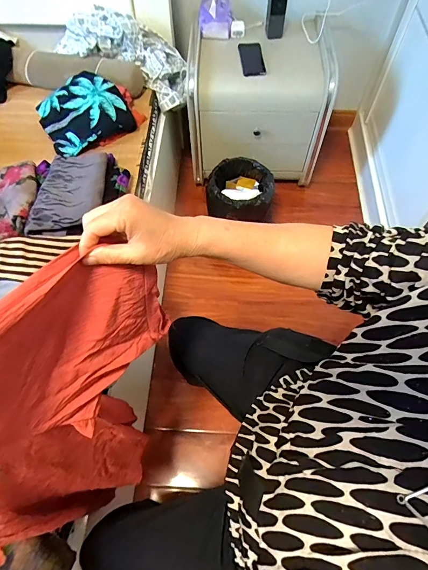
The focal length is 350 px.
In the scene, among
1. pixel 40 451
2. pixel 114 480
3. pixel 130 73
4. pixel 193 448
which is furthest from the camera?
pixel 130 73

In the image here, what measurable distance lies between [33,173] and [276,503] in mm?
953

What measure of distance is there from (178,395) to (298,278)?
2.665 feet

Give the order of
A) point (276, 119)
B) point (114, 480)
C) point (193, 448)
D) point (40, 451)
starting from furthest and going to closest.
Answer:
point (276, 119) > point (193, 448) > point (114, 480) > point (40, 451)

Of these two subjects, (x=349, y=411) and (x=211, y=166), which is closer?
(x=349, y=411)

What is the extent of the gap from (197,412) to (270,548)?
81.0cm

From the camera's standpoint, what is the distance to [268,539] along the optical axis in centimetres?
29.7

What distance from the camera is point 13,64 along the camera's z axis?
116.7cm

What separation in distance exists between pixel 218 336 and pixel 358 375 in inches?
15.97

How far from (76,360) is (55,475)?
169 mm

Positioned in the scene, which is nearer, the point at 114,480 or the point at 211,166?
the point at 114,480

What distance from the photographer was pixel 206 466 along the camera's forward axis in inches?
39.65

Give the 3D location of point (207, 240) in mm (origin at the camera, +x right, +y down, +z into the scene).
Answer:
(-7, -48, 376)

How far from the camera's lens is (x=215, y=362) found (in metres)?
0.667

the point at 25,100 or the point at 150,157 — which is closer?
the point at 150,157

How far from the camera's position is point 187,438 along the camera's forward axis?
39.99 inches

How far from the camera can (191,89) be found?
3.789 ft

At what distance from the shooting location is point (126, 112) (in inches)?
40.87

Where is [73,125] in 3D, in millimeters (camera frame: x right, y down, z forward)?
(-415, -471, 1020)

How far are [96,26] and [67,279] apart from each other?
3.910 ft

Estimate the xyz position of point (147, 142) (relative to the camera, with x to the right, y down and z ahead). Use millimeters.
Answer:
(-206, -442, 1068)

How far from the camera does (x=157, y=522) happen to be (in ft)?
1.746

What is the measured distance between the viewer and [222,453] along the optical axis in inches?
39.87
